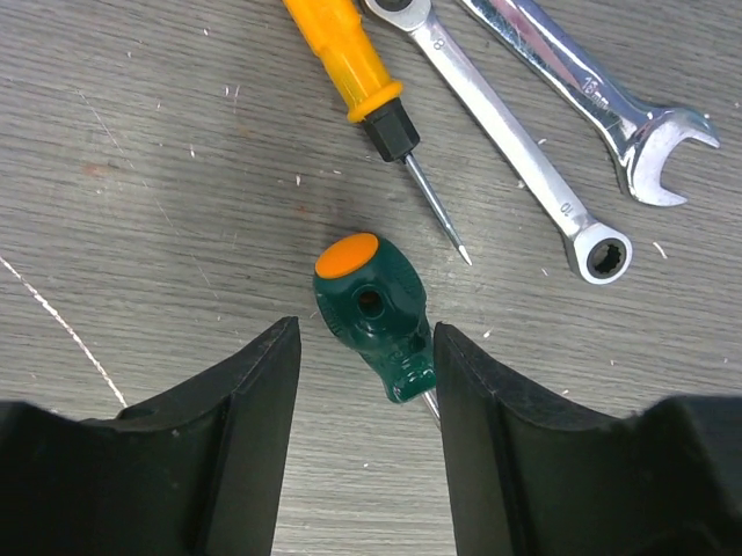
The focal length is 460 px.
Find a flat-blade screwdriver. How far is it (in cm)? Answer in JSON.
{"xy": [331, 28], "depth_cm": 12.5}
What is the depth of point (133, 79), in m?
0.136
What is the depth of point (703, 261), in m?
0.184
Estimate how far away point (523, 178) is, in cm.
15.8
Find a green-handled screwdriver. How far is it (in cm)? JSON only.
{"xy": [369, 292], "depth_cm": 13.6}
